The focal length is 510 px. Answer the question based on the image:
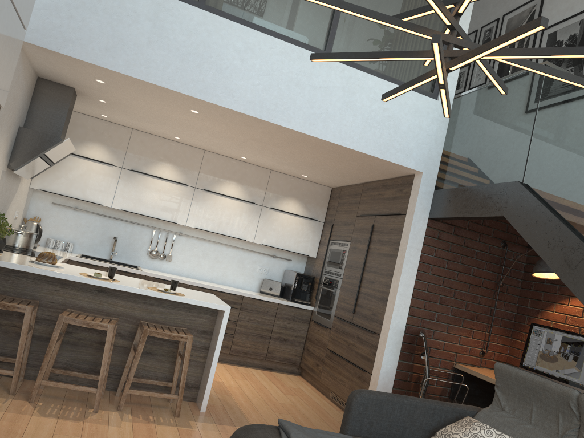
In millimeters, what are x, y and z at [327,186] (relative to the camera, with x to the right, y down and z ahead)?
(466, -429, 6611)

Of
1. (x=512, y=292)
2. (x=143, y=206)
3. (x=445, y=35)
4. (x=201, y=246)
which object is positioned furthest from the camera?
(x=201, y=246)

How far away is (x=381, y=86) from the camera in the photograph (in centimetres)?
455

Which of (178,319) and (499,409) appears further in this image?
(178,319)

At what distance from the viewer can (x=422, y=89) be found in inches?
186

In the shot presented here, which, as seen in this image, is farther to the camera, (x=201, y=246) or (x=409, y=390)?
(x=201, y=246)

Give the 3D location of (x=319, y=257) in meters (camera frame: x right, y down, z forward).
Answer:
(0.35, 0.49, 6.48)

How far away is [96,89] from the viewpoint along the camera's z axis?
14.7ft

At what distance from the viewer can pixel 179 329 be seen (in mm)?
3994

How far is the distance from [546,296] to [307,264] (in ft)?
9.83

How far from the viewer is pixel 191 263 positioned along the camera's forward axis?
20.9 ft

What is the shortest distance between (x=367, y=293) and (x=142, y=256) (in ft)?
9.23

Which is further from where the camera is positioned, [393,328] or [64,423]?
[393,328]

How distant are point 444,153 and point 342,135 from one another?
1076 mm

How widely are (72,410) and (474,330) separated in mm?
3549

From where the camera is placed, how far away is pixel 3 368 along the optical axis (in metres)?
3.74

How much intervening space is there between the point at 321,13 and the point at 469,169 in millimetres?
1872

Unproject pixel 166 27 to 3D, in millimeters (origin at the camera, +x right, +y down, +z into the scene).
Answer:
(-975, -1495, 3939)

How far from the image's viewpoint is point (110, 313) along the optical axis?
3990 millimetres

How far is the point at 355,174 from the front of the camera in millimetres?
5491

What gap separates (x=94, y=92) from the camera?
4585mm

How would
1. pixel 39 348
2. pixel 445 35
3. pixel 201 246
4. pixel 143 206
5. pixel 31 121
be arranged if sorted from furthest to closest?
pixel 201 246, pixel 143 206, pixel 31 121, pixel 39 348, pixel 445 35

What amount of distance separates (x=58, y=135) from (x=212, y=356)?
226cm
